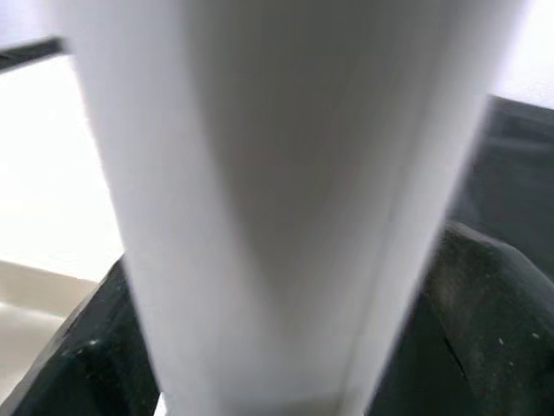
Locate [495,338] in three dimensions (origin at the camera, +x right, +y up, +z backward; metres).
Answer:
(0.037, -0.022, -0.060)

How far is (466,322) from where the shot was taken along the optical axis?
0.07m

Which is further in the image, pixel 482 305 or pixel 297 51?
pixel 482 305

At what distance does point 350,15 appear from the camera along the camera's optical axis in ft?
0.13

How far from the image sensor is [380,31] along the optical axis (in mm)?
43

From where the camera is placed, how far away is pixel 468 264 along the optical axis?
0.216 ft

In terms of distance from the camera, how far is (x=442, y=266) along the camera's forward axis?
0.07 meters

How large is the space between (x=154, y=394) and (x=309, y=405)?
0.089ft

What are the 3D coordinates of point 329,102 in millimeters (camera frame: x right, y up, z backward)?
(7, 13, -45)

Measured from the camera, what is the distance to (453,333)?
0.07 m

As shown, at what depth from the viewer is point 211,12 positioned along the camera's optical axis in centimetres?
4.3

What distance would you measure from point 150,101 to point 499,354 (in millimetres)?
68

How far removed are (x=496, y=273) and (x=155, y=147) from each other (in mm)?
60

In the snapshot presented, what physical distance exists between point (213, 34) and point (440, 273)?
59mm

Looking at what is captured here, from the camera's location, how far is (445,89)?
6.3 cm

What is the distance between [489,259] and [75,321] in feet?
0.23

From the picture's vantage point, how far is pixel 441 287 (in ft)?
0.23

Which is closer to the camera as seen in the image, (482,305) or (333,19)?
(333,19)

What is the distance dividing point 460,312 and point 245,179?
49mm

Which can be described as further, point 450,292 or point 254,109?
point 450,292

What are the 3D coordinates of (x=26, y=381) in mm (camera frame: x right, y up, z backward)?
(-37, -25, -52)
